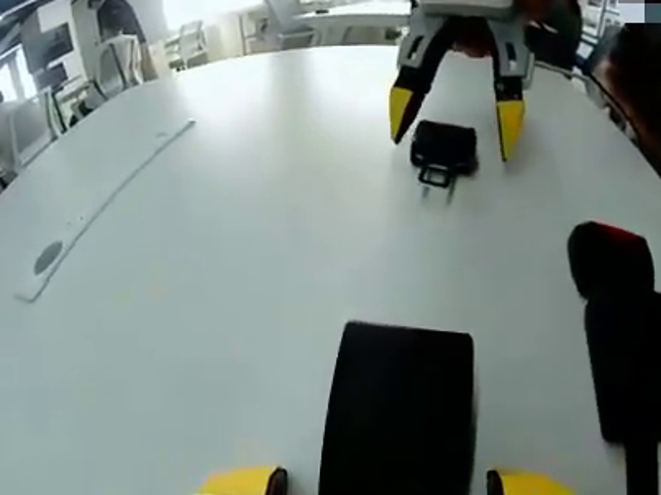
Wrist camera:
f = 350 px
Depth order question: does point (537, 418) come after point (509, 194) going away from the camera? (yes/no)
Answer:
no
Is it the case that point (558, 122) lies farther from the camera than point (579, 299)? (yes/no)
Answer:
yes
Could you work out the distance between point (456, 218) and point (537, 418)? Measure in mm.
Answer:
~133 millimeters
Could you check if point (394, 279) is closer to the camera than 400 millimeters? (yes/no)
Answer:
yes
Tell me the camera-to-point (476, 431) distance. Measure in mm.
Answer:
~115 millimeters
